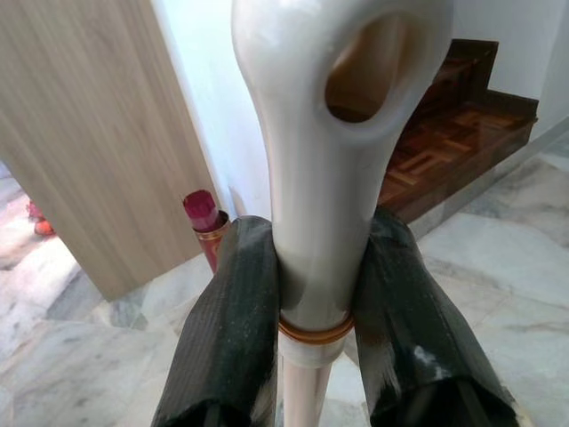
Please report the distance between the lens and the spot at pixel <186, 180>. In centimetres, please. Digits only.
112.5
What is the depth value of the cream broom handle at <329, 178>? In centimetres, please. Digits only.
6.4
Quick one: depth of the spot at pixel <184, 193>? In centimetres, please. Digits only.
114.3
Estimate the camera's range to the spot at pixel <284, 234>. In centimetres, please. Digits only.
7.4
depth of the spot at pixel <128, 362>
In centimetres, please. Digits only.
98.4
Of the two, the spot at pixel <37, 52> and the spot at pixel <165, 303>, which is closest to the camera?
spot at pixel <37, 52>
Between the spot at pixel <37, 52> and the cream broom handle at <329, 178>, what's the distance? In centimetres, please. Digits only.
99.1
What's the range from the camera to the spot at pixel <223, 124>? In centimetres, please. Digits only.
83.4
